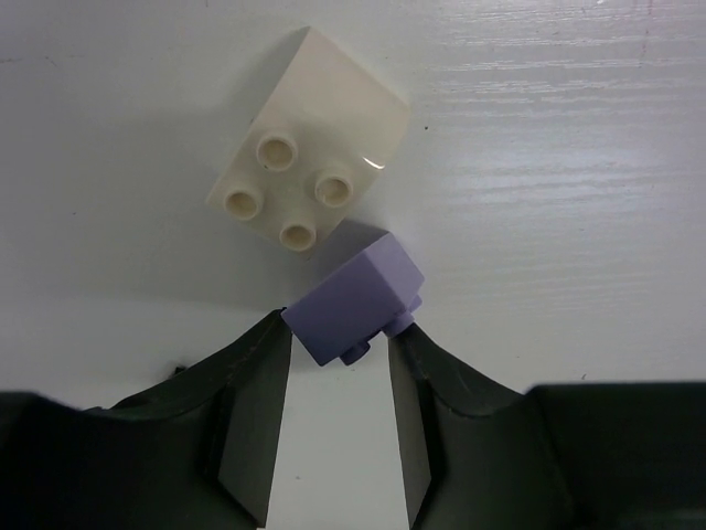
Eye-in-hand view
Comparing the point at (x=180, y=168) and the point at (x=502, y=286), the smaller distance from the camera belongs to the point at (x=180, y=168).
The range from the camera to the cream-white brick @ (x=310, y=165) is 10.5cm.
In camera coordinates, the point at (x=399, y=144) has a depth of 12.1cm.
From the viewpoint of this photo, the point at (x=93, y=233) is 13.4cm away.
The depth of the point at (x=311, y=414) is 19.2cm.
